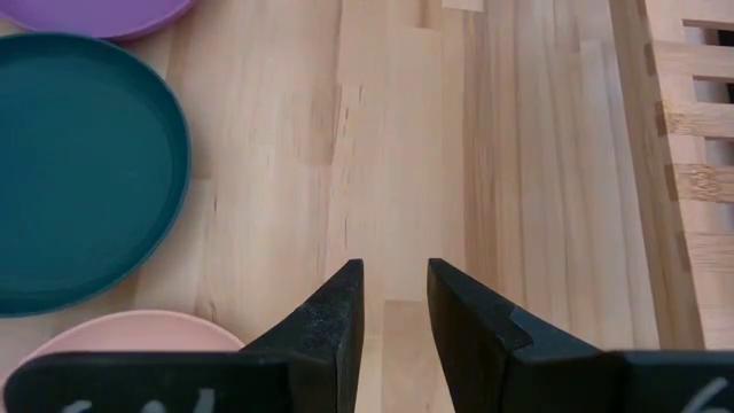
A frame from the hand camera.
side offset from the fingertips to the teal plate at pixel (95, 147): left 21.1 cm
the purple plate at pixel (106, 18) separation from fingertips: 33.9 cm
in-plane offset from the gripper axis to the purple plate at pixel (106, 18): left 22.2 cm, up 9.6 cm
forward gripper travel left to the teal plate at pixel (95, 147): 17.5 cm
